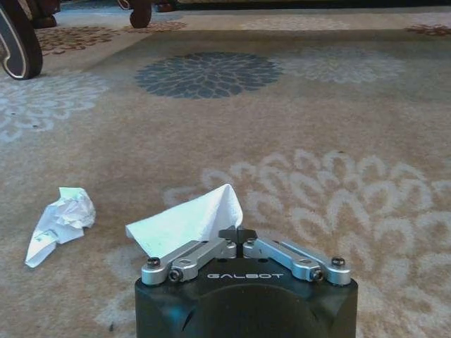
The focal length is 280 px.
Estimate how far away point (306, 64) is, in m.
0.710
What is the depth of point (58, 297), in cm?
23.1
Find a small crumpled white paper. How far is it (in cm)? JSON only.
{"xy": [59, 220], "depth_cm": 26.6}
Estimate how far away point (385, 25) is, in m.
1.069
